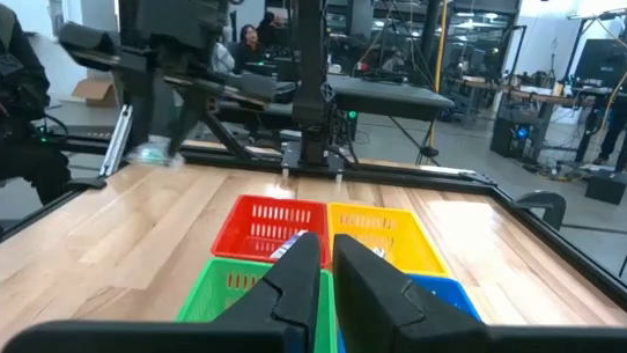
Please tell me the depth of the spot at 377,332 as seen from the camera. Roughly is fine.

It's about 3 inches away.

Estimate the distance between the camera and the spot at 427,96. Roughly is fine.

Approximately 45 inches.

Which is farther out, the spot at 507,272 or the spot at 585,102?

The spot at 585,102 lies farther out.

